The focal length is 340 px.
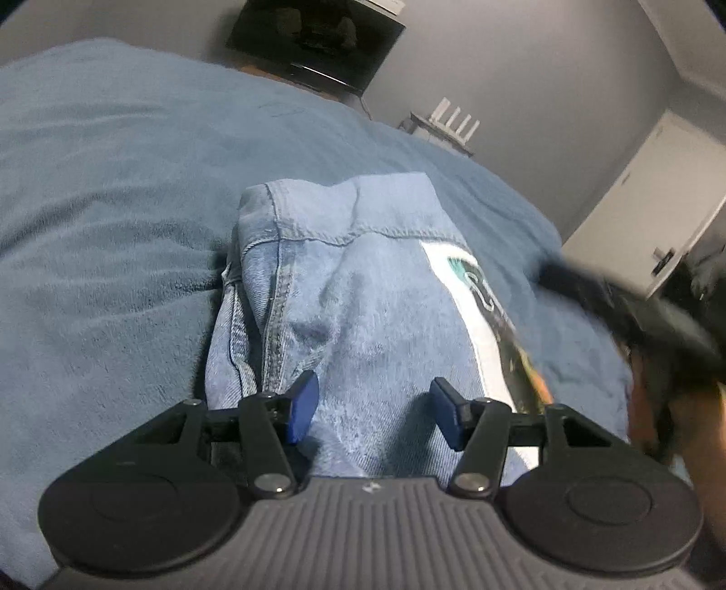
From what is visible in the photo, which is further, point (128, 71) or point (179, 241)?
point (128, 71)

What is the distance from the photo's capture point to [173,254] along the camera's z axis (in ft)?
0.86

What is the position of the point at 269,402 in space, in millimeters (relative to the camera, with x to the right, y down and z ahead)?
(-33, 31, 102)

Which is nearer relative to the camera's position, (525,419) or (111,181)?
(525,419)

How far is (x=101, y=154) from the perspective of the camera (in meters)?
0.30

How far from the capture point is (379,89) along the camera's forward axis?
1552 mm

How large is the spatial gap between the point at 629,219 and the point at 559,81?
1183mm

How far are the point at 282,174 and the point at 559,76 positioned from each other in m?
2.12

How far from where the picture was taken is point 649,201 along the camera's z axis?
1.84 metres

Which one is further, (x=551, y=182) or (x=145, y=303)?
(x=551, y=182)

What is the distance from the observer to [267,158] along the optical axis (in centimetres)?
49.4

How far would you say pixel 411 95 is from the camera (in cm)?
160.0

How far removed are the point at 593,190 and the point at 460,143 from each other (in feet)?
4.47

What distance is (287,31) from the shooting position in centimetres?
115.3

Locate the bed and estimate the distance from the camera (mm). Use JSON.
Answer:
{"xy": [113, 190], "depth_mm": 276}

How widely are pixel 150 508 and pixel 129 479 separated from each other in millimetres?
11

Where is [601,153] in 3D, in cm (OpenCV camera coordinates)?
(175.6, -116.7, 196.2)

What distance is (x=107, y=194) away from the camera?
267 mm
